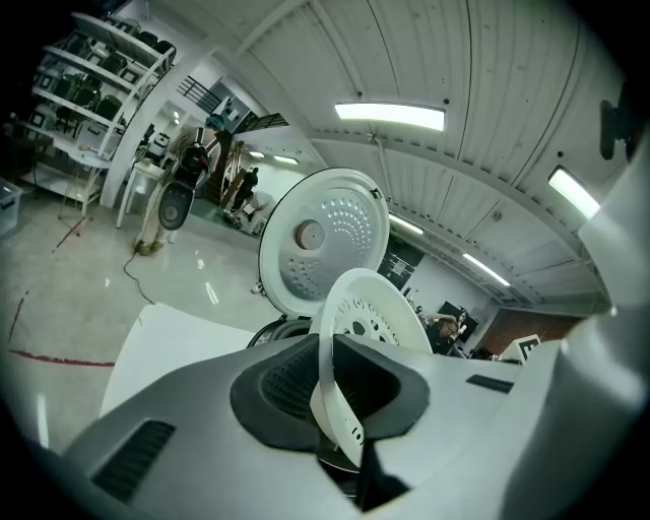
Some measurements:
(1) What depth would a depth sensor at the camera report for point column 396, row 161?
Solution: 7.2 feet
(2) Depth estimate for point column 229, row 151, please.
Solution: 13.9 feet
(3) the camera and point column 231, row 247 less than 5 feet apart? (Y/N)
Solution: N
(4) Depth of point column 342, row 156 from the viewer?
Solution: 9.6 feet
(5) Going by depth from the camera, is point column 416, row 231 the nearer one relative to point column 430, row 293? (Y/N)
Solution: Y
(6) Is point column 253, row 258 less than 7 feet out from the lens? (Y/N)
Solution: N
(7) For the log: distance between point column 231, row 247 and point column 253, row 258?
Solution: 1.6 feet
